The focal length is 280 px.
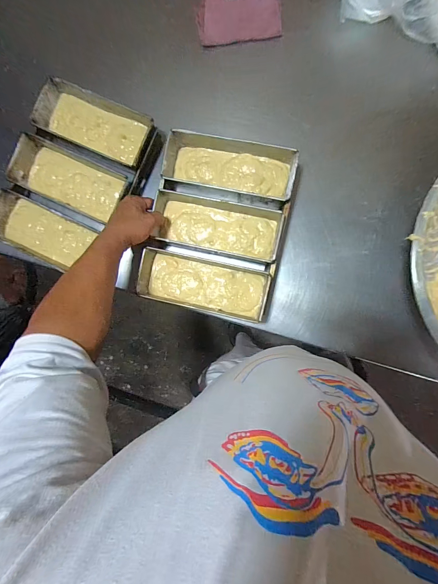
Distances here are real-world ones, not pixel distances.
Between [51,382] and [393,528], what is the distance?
0.295m

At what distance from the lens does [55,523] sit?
15.5cm

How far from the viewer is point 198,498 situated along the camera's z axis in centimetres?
17.6

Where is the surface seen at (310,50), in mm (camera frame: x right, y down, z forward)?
(197, -521, 603)

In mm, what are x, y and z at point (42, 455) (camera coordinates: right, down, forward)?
(-134, 124, 207)

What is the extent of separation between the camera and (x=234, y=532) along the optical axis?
0.157 metres

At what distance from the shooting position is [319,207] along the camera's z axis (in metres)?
0.568

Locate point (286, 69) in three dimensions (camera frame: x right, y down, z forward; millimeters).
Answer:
(149, -491, 616)

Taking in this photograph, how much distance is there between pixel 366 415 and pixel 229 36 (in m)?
0.743

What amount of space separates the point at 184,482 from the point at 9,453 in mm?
137

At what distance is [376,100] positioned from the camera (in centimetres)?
64.0

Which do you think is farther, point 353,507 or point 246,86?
point 246,86

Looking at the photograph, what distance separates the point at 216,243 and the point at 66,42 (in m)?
0.507

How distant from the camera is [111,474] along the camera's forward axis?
19.3cm

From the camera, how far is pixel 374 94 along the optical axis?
637 millimetres

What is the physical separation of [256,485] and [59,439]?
163 mm

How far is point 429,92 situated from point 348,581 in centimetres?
84.7

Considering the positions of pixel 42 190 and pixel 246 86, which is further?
pixel 246 86

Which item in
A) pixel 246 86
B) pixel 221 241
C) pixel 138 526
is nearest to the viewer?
pixel 138 526

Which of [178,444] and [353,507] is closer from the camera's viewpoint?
[353,507]

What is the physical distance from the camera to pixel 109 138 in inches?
22.10

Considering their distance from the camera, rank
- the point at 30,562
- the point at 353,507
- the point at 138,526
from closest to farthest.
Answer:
the point at 30,562
the point at 138,526
the point at 353,507

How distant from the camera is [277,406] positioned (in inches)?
10.94
